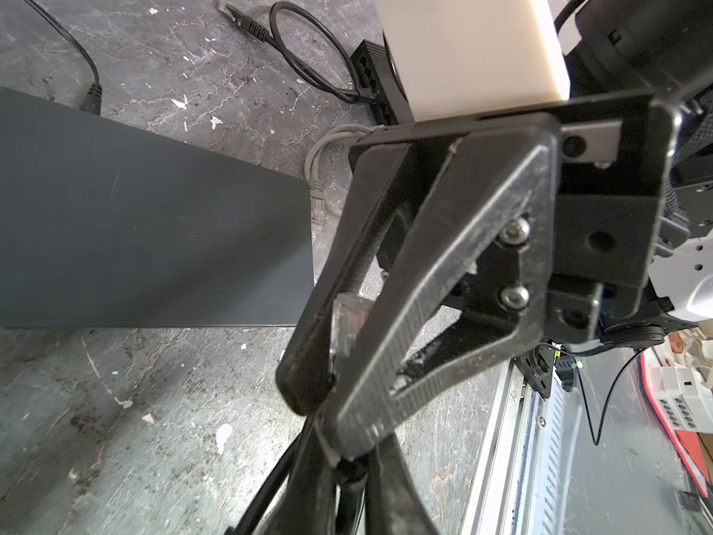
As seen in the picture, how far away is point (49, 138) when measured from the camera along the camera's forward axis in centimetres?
13.6

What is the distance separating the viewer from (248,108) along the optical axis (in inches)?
9.54

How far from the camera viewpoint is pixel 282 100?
0.877 feet

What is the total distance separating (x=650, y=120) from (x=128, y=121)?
9.75 inches

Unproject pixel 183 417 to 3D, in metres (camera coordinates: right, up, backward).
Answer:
(-0.091, -0.073, -0.159)

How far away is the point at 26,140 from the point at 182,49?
0.448ft

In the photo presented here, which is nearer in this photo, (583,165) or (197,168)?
(583,165)

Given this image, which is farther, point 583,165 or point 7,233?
point 7,233

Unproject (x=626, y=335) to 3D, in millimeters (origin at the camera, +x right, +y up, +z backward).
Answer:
(298, -70, -340)

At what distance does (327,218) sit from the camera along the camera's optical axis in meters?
0.260

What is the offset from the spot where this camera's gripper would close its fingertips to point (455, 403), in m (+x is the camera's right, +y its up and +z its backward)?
(0.096, -0.073, -0.194)

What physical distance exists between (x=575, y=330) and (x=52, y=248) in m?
0.205

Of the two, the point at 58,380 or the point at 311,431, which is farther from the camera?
the point at 58,380

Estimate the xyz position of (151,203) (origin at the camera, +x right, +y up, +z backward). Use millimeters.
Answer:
(-109, 32, -155)

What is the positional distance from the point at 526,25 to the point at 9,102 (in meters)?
0.210

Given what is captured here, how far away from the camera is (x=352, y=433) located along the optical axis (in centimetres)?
6.3

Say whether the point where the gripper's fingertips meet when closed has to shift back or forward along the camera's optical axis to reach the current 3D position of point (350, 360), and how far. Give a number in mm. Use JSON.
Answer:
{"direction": "back", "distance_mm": 32}

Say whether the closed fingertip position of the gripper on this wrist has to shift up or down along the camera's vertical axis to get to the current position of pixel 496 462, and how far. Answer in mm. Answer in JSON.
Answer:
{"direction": "down", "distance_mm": 129}

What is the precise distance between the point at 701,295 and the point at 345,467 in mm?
381

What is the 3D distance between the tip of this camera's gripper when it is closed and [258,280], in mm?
108

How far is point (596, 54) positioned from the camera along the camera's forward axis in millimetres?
114

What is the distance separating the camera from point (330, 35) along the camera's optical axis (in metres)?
0.330

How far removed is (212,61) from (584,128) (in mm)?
264

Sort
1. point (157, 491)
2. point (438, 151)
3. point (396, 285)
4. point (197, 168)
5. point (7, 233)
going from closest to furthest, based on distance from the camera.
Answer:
point (396, 285)
point (438, 151)
point (7, 233)
point (157, 491)
point (197, 168)

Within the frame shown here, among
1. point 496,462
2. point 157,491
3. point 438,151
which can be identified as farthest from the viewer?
point 496,462

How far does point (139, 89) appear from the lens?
19.2cm

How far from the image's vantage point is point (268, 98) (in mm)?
258
